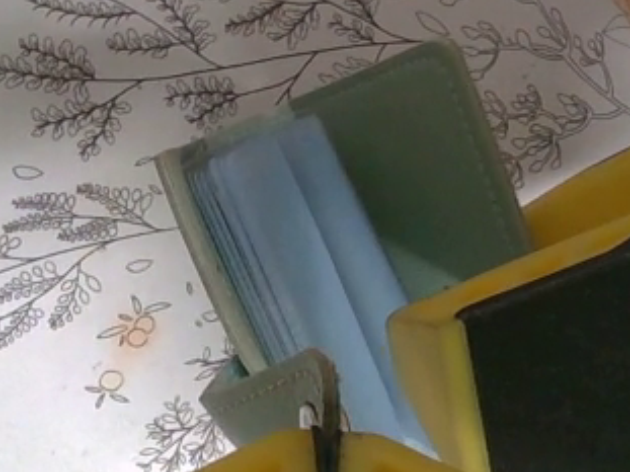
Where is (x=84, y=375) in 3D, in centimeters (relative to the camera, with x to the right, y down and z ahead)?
(-6.0, 3.6, 20.5)

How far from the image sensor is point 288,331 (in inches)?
6.00

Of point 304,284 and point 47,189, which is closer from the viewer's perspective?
point 304,284

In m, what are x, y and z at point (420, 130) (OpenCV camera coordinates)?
(0.021, -0.021, 0.157)

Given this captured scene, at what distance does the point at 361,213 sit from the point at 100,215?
0.266 ft

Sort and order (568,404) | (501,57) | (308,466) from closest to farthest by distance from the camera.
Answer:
(308,466)
(568,404)
(501,57)

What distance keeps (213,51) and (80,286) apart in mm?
71

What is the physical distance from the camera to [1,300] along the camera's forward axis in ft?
0.652

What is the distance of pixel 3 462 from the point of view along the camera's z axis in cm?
20.1

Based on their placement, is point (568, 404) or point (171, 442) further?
point (171, 442)

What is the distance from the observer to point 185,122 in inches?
8.19

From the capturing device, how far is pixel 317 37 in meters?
0.216

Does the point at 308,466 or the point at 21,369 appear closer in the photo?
the point at 308,466

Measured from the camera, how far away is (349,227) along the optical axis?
15.3 centimetres

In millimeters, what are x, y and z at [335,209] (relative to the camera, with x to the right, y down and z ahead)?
(4, -5, 152)

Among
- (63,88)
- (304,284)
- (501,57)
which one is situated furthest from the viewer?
(501,57)

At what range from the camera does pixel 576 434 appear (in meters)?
0.113

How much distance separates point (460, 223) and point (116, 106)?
0.319 ft

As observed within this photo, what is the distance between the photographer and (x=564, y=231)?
6.57 inches

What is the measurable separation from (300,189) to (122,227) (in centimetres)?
7.3

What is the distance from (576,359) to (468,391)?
0.018 m

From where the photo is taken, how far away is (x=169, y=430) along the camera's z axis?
212 mm

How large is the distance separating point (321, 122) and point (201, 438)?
103 millimetres
